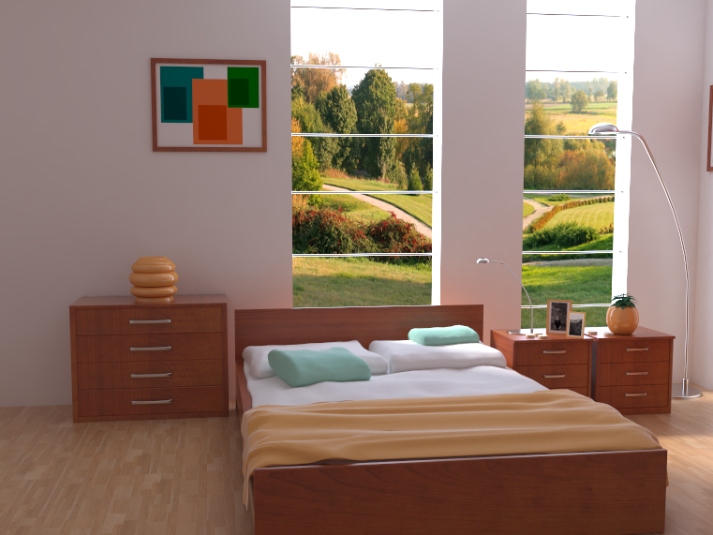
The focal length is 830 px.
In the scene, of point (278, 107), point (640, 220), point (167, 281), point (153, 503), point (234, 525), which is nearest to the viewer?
point (234, 525)

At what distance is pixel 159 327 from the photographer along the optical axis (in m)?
4.35

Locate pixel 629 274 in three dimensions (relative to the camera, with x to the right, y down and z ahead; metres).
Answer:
(1.69, 0.04, 5.23)

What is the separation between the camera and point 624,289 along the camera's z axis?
5.26 meters

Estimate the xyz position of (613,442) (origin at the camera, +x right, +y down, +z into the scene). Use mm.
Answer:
(897, 613, 2930)

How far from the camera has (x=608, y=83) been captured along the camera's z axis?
6.91 metres

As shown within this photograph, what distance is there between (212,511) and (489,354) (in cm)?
175

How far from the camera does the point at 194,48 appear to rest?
4.66 metres

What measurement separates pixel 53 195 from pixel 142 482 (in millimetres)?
1943

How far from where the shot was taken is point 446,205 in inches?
196

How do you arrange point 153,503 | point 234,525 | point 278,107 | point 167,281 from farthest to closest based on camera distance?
point 278,107
point 167,281
point 153,503
point 234,525

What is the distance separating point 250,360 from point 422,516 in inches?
67.3

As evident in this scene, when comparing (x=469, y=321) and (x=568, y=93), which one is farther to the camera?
(x=568, y=93)

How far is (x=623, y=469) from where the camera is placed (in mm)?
2877

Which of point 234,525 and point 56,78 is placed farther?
point 56,78

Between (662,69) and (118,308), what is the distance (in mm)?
3527

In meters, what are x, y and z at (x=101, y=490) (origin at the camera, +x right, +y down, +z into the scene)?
(-1.02, 0.90, 3.30)

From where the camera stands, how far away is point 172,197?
4704 millimetres

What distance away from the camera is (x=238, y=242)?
479cm

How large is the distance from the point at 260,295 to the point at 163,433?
106 cm

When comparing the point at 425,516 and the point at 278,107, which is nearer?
the point at 425,516

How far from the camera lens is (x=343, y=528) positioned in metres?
2.72

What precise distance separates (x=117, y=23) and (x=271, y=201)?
4.25 feet
